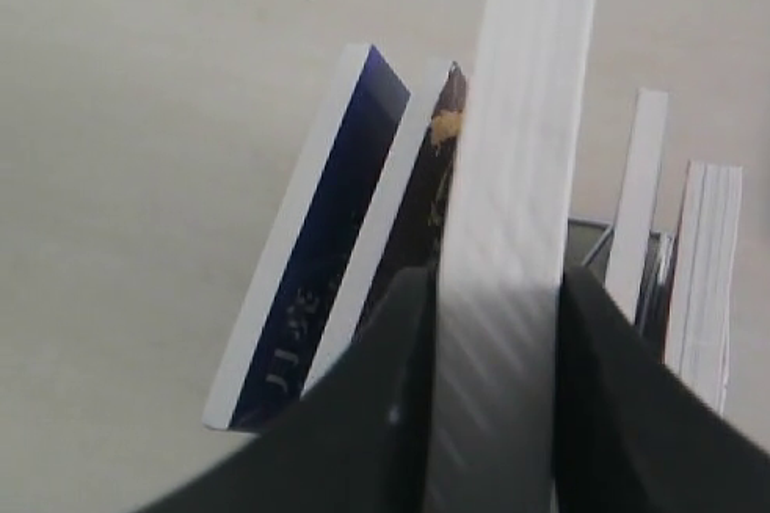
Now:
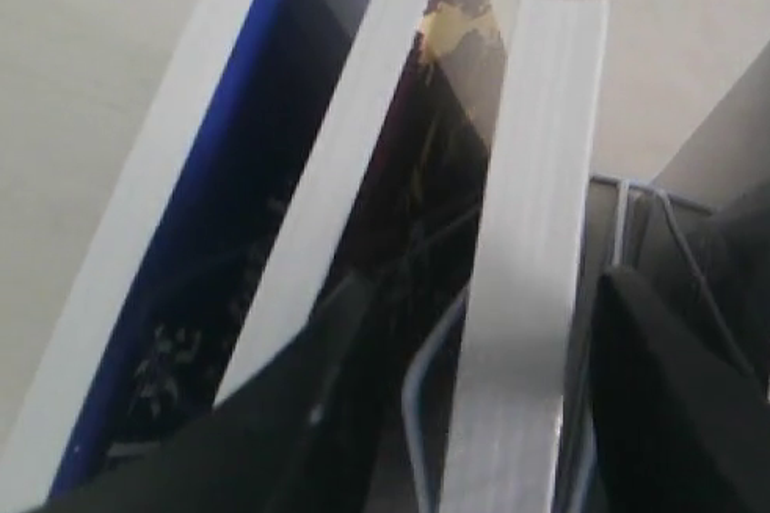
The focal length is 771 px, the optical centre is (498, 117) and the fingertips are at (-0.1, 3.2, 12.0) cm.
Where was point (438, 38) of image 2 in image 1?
[442, 130]
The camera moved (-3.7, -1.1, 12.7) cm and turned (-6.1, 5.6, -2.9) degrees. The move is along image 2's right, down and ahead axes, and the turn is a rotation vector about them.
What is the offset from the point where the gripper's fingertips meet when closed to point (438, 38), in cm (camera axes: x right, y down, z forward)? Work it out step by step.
Match in image 1: (442, 130)
Lens distortion: small
With the camera's turn undone = (442, 130) rotated by (6.1, -5.6, 2.9) degrees = (367, 43)
Parallax in x = 367 − 438 = -71 px
Pixels from centre = 367 − 498 = -131 px
Depth = (focal length × move right − pixels from centre × move ahead) / parallax = (771 × (-3.7) − (-131) × 12.7) / (-71) = (-2852.7 − (-1663.7)) / (-71) = -1189 / (-71) = 16.7 cm
Right of the camera = (x − centre x) × depth / focal length = (438 − 498) × 16.7 / 771 = -1.3 cm
Down from the camera = (y − centre y) × depth / focal length = (38 − 117) × 16.7 / 771 = -1.7 cm
From the fingertips = (right, down, depth) − fingertips = (-1.3, -1.7, 16.7) − (-0.1, 3.2, 12.0) = (-1.2, -4.9, 4.7) cm
If I closed now, would that point be between the fingertips? no
